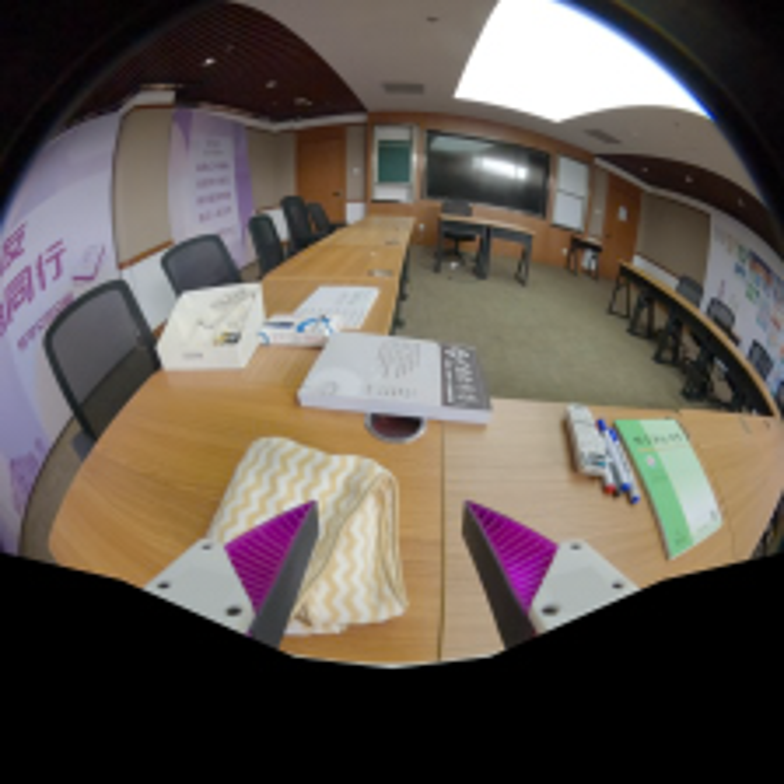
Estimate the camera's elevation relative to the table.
About 30.2 cm

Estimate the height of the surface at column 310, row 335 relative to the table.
About 2.4 cm

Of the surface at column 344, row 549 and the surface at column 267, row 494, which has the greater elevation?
The surface at column 267, row 494

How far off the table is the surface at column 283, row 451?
About 7.0 cm

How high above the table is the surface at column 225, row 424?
About 0.0 cm

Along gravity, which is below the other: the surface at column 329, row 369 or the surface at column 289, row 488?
The surface at column 329, row 369

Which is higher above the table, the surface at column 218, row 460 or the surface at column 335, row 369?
The surface at column 335, row 369

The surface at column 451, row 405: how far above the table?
About 2.6 cm

